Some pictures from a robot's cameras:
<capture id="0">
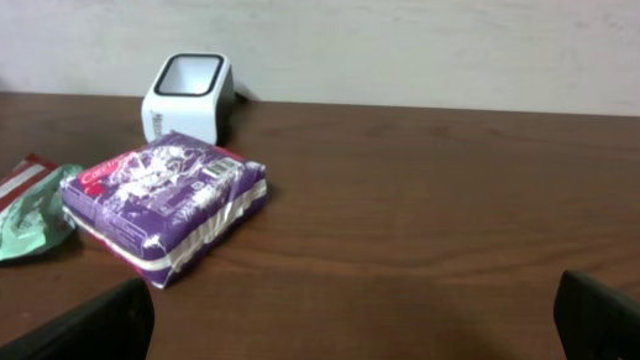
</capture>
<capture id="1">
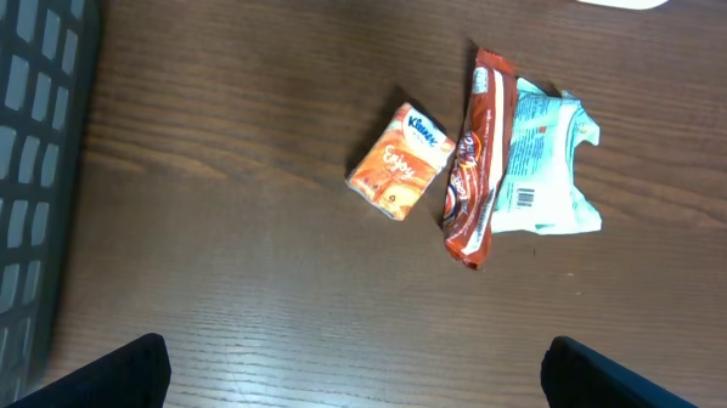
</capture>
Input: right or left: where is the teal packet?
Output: right
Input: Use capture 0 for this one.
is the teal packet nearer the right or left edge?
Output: left
